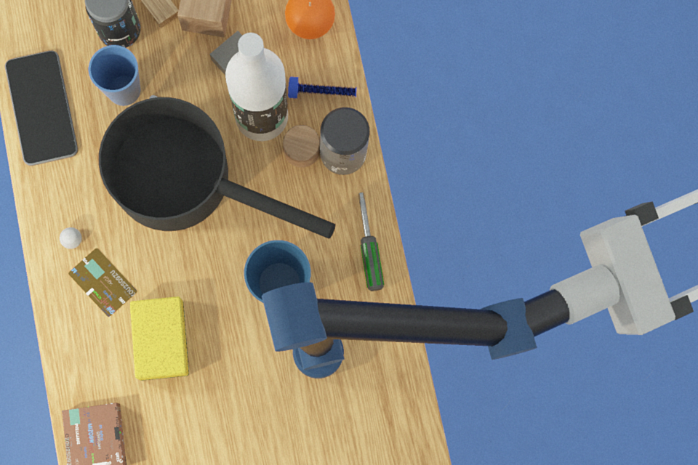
<question>How far is the bottle near (257, 89) from where the picture was taken, in m? Tell me briefly.</question>
<answer>1.55 meters, roughly.</answer>
<question>How far is the cylinder near (301, 146) from where the picture was taken, in m? Tell me briefly.</question>
<answer>1.71 meters, roughly.</answer>
<question>How far is the card near (102, 282) from where the picture was taken, in m? Tell me briefly.</question>
<answer>1.71 meters, roughly.</answer>
<question>How far is the point at (19, 291) from where the picture was taken, in m? Tell me briefly.</question>
<answer>2.60 meters, roughly.</answer>
<question>How far is the point at (218, 34) from where the picture was taken, in m? Tell me briefly.</question>
<answer>1.77 meters, roughly.</answer>
<question>How far is the point at (373, 288) from where the picture was taken, in m? Tell me briefly.</question>
<answer>1.70 meters, roughly.</answer>
<question>Does the camera see the cup near (275, 267) from a shorter distance than the point at (516, 278)? (Y/N)</question>
<answer>Y</answer>
<question>What's the straight distance from the cup near (275, 267) over to the cylinder near (301, 146), in m? Tell me briefly.</question>
<answer>Estimated: 0.17 meters.</answer>
